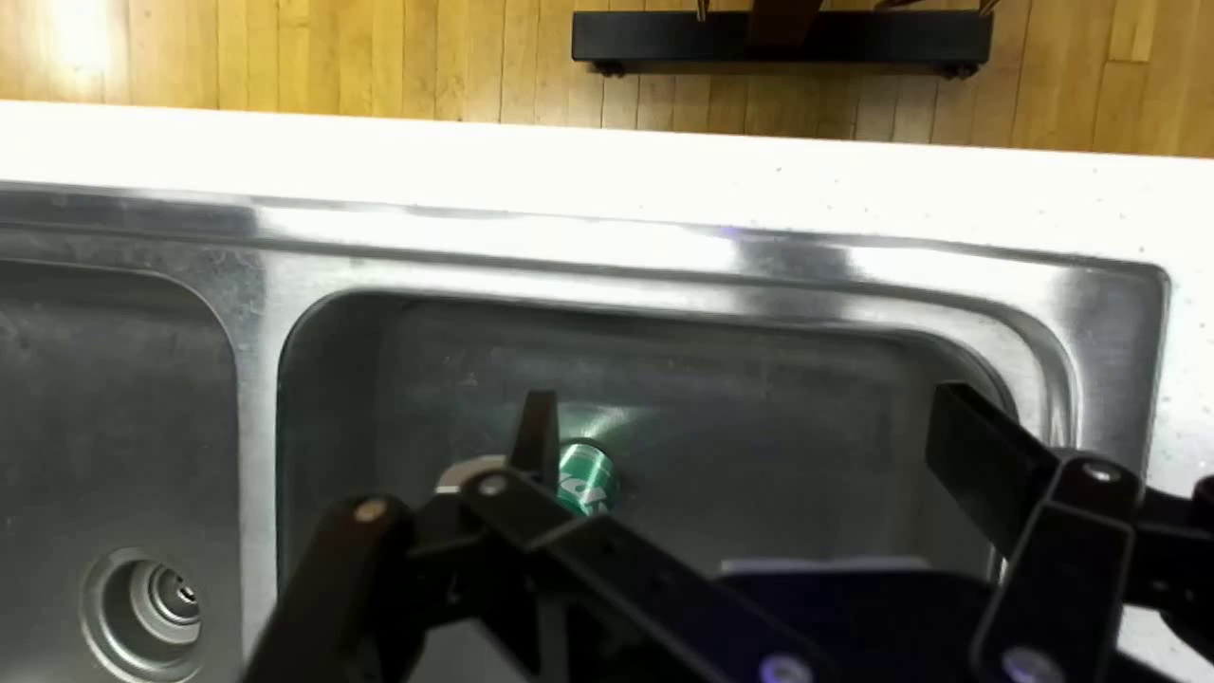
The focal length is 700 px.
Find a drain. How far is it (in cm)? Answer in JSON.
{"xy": [140, 613], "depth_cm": 53.3}
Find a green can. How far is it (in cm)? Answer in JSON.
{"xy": [588, 470], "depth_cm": 45.5}
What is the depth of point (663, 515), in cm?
45.6
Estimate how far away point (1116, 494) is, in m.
0.112
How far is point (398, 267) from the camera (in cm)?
33.5
